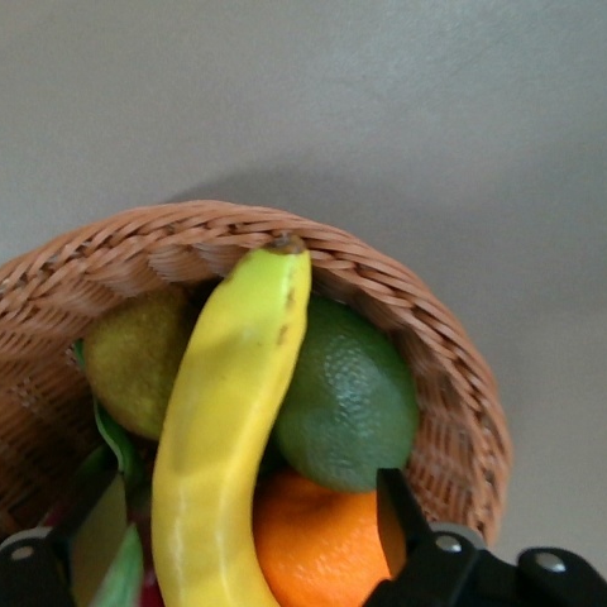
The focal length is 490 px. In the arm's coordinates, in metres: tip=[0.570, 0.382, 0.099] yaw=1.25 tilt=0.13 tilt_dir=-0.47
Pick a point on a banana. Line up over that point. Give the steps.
Banana: pixel (223, 430)
Where the gripper would land: (252, 468)
Gap right in the image: about -0.010 m
Gap up in the image: about 0.017 m
Image right, in the arm's axes = (cos(yaw), sin(yaw)) = (cos(1.25), sin(1.25)) = (0.315, 0.949)
Image up, in the arm's axes = (-sin(yaw), cos(yaw)) = (-0.949, 0.315)
Move = gap right * image right + gap up * image up = -0.010 * (0.315, 0.949) + 0.017 * (-0.949, 0.315) = (-0.019, -0.004) m
Target = tip + move = (0.570, 0.382) + (-0.019, -0.004) = (0.551, 0.378) m
Distance to move = sqrt((-0.019)^2 + (-0.004)^2) = 0.019 m
Already lined up (within 0.02 m)? 0.019 < 0.02, so yes
